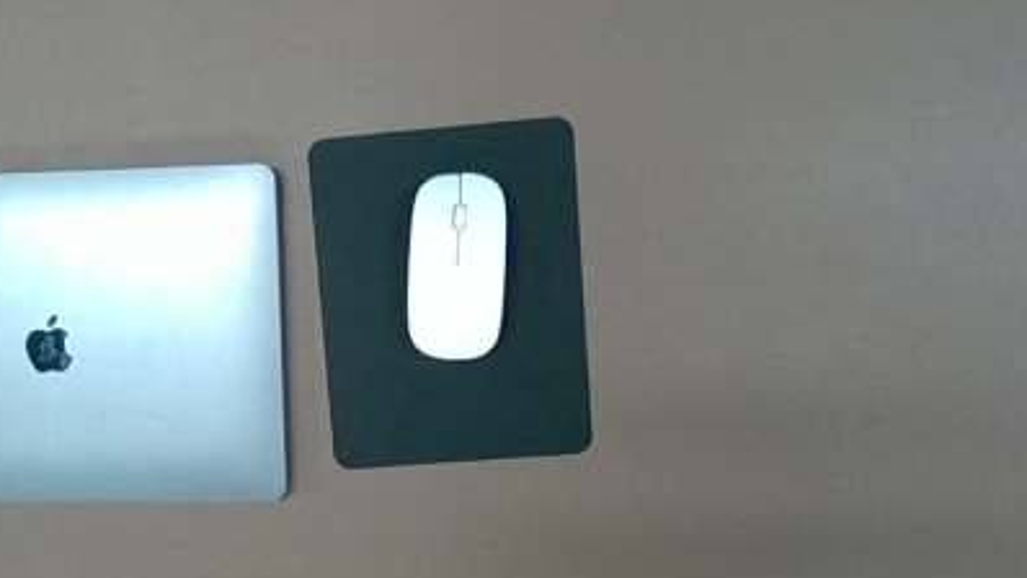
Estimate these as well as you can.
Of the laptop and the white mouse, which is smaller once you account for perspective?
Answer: the white mouse
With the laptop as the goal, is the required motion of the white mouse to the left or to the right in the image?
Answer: left
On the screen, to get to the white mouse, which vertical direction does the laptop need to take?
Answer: up
